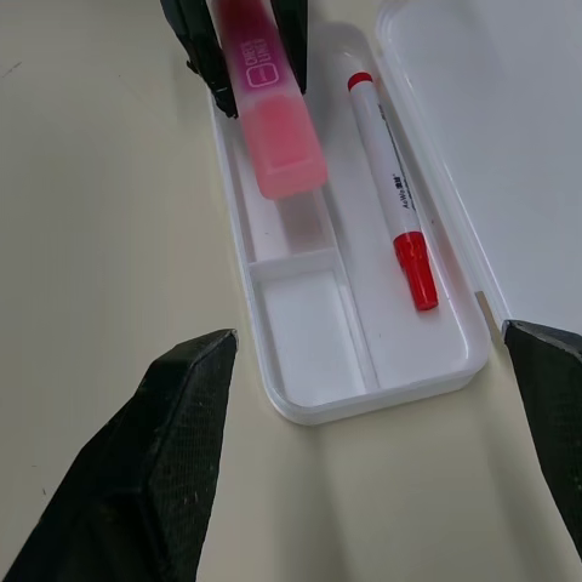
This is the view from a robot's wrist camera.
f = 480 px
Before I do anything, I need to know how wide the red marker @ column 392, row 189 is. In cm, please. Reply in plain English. The red marker @ column 392, row 189 measures 1.3 centimetres across.
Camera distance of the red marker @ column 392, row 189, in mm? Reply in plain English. Looking through the camera, the red marker @ column 392, row 189 is about 209 millimetres away.
